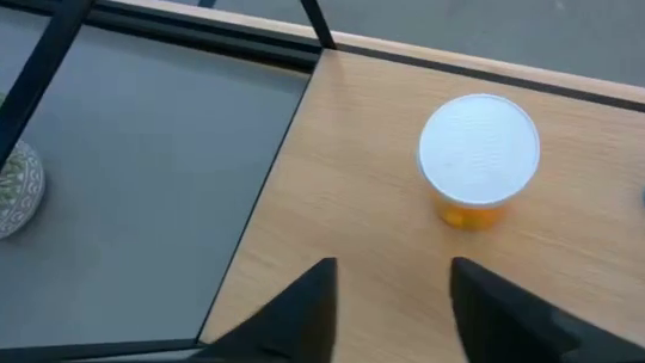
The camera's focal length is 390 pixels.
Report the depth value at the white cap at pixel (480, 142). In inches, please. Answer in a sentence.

From the lens, the white cap at pixel (480, 142) is about 5.8 inches away.

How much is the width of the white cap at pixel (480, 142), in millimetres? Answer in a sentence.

The true width of the white cap at pixel (480, 142) is 44 millimetres.

